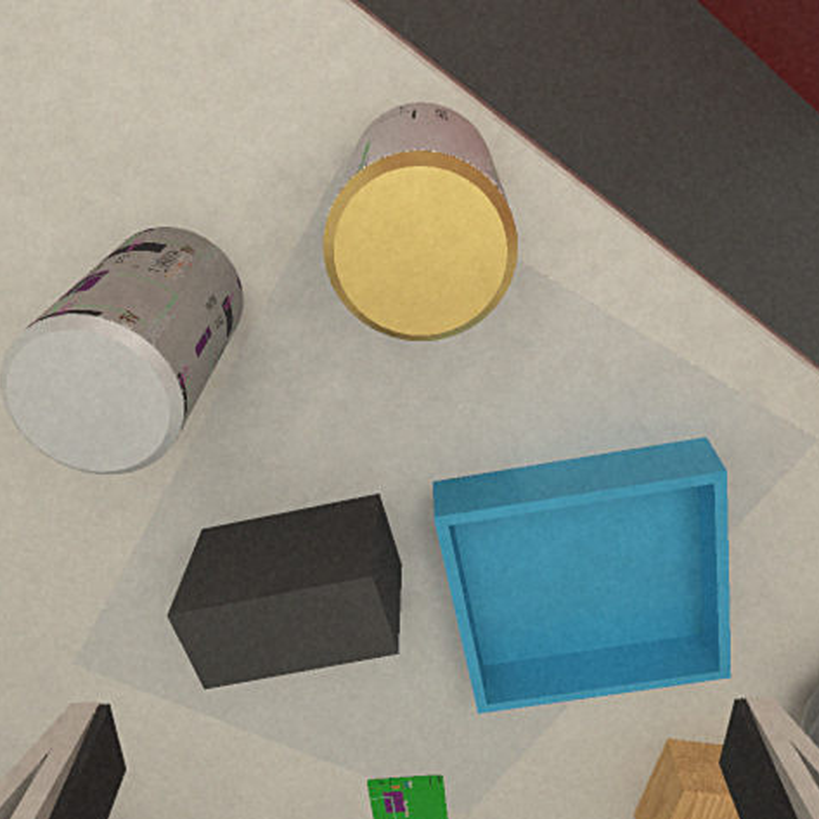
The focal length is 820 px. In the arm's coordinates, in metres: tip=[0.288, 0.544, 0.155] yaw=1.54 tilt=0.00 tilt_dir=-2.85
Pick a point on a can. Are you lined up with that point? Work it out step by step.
Can: pixel (421, 225)
Where the gripper would land: (425, 219)
Gap right in the picture ≈ -0.001 m
Gap up in the picture ≈ -0.002 m
Picture right, in the arm's axes = (cos(yaw), sin(yaw)) = (cos(1.54), sin(1.54)) = (0.031, 1.000)
Picture up, in the arm's axes = (-sin(yaw), cos(yaw)) = (-1.000, 0.031)
Move = gap right · picture right + gap up · picture up = -0.001 · (0.031, 1.000) + (-0.002) · (-1.000, 0.031) = (0.002, -0.001) m
Goal = tip + move = (0.288, 0.544) + (0.002, -0.001) = (0.290, 0.543) m
Distance to move = √(0.002² + (-0.001)²) = 0.002 m
Lined up (within 0.02 m)? 0.002 < 0.02, so yes
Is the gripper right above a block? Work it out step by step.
Block: pixel (290, 593)
Where the gripper would land: (425, 219)
Gap right in the picture ≈ -0.066 m
Gap up in the picture ≈ -0.198 m
Picture right, in the arm's axes = (cos(yaw), sin(yaw)) = (cos(1.54), sin(1.54)) = (0.031, 1.000)
Picture up, in the arm's axes = (-sin(yaw), cos(yaw)) = (-1.000, 0.031)
Move = gap right · picture right + gap up · picture up = -0.066 · (0.031, 1.000) + (-0.198) · (-1.000, 0.031) = (0.196, -0.072) m
Goal = tip + move = (0.288, 0.544) + (0.196, -0.072) = (0.484, 0.472) m
Distance to move = √(0.196² + (-0.072)²) = 0.209 m
Lined up (within 0.02 m)? 0.209 ≥ 0.02, so no
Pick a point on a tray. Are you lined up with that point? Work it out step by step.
Tray: pixel (589, 573)
Where the gripper would land: (425, 219)
Gap right in the picture ≈ 0.100 m
Gap up in the picture ≈ -0.243 m
Picture right, in the arm's axes = (cos(yaw), sin(yaw)) = (cos(1.54), sin(1.54)) = (0.031, 1.000)
Picture up, in the arm's axes = (-sin(yaw), cos(yaw)) = (-1.000, 0.031)
Move = gap right · picture right + gap up · picture up = 0.100 · (0.031, 1.000) + (-0.243) · (-1.000, 0.031) = (0.246, 0.092) m
Goal = tip + move = (0.288, 0.544) + (0.246, 0.092) = (0.534, 0.636) m
Distance to move = √(0.246² + 0.092²) = 0.263 m
Lined up (within 0.02 m)? 0.263 ≥ 0.02, so no
